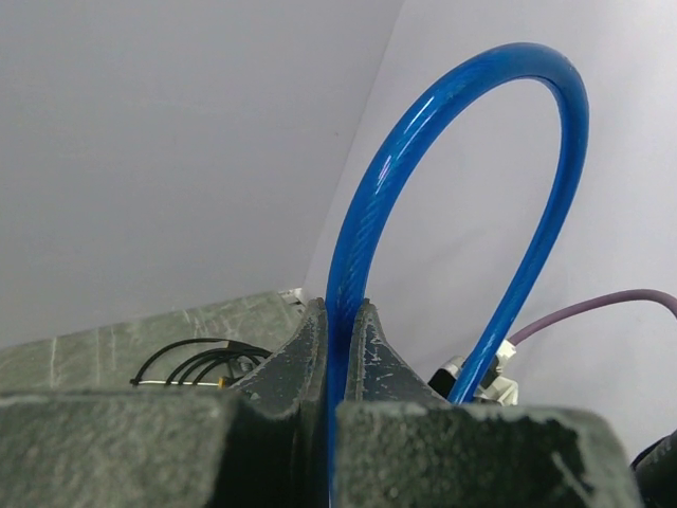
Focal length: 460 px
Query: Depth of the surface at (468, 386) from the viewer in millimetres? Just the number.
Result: 258
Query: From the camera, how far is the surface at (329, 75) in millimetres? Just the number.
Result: 608
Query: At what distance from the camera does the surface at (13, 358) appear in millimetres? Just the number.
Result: 526
